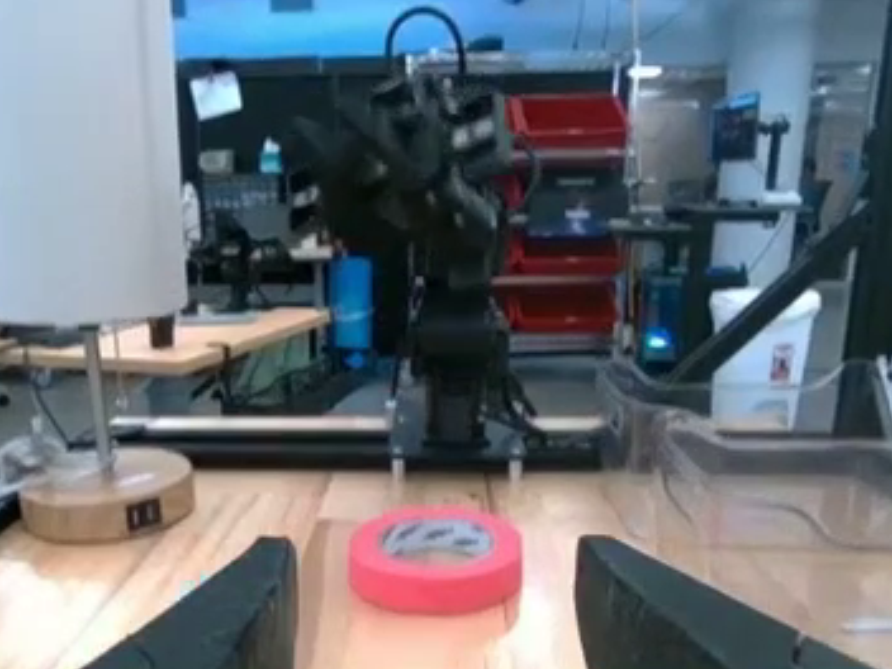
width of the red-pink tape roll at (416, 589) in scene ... 11.0 cm.
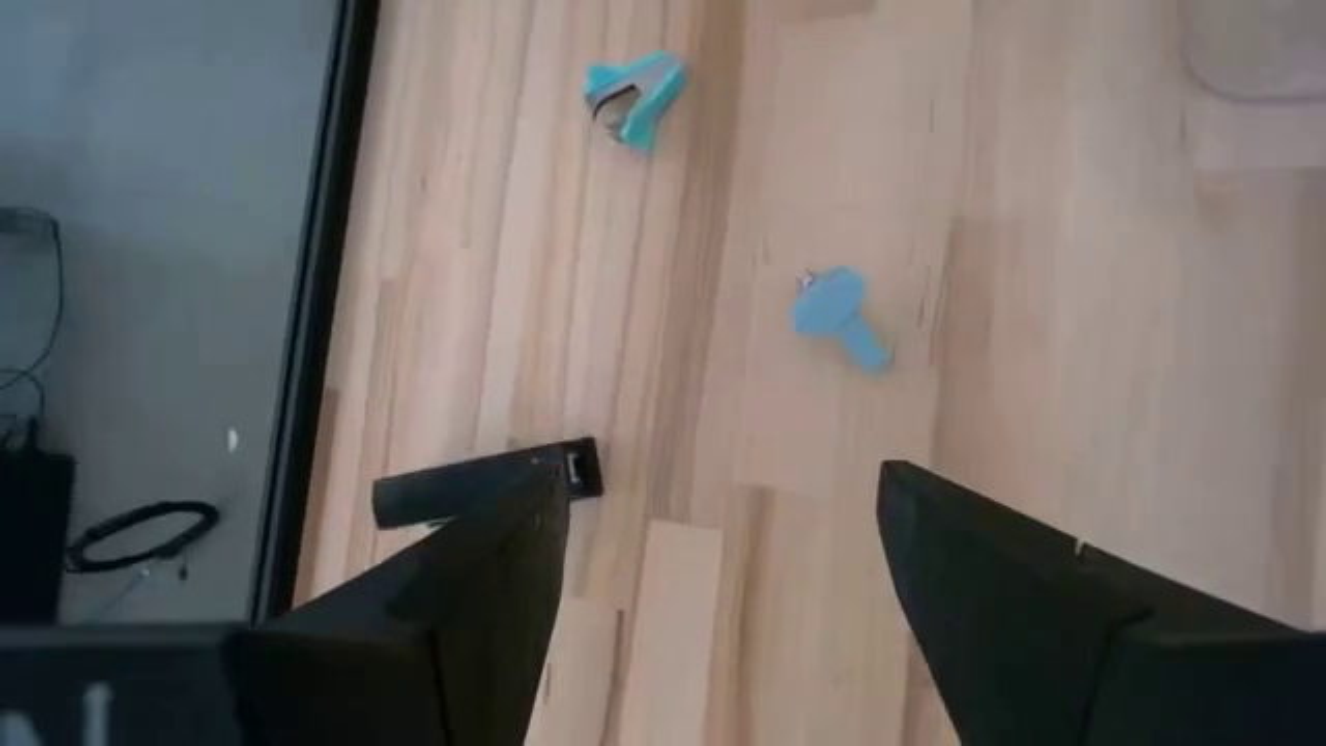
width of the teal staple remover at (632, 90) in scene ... 4.7 cm.
